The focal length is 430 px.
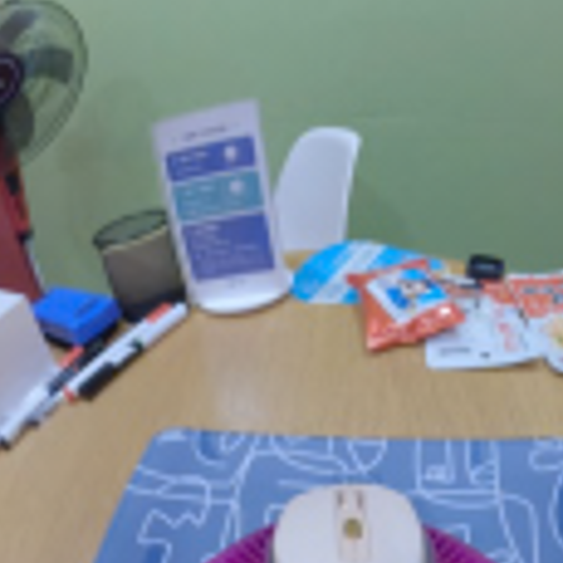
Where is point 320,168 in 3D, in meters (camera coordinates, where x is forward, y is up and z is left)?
(0.852, 0.232, -0.073)

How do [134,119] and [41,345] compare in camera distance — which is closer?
[41,345]

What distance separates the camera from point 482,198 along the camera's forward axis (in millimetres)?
1105

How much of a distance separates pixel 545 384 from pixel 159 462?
292mm

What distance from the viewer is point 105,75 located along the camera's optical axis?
3.581 feet

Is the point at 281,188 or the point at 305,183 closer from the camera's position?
the point at 305,183

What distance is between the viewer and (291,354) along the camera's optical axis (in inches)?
14.05

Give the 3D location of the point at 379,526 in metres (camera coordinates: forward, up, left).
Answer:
(0.119, -0.078, -0.030)

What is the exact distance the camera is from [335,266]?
1.587 ft

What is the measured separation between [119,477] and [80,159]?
123.1 centimetres

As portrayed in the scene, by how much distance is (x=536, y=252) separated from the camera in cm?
113.7

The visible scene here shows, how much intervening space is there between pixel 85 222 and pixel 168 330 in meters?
1.094

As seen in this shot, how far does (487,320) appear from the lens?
13.60 inches

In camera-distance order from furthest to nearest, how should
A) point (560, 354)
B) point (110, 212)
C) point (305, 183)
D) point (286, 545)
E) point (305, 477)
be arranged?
point (110, 212)
point (305, 183)
point (560, 354)
point (305, 477)
point (286, 545)

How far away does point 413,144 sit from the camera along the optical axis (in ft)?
3.538

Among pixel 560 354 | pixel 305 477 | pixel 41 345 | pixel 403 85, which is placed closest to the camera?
pixel 305 477

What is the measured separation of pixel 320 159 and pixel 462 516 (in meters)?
0.770

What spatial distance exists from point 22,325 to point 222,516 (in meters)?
0.264

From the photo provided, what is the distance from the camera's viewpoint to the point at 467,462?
226 millimetres

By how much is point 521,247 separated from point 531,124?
1.250 ft

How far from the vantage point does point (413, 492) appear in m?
0.215

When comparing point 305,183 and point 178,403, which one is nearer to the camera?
point 178,403

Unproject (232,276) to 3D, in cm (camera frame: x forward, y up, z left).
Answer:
(42.8, 0.6, 4.9)
